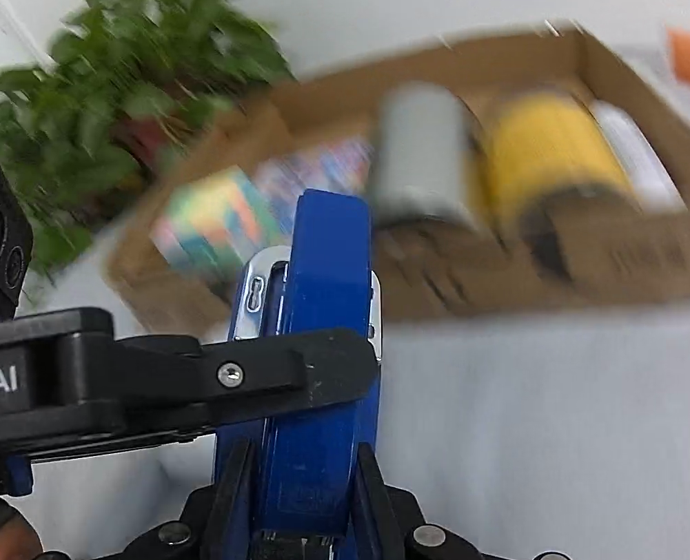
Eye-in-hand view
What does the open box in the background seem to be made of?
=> Brown cardboard
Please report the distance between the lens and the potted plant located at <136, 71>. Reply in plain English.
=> It's roughly 18.9 in from the lens.
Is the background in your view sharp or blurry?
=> The background is blurry, apparently from motion.
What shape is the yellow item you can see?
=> Roughly cylindrical
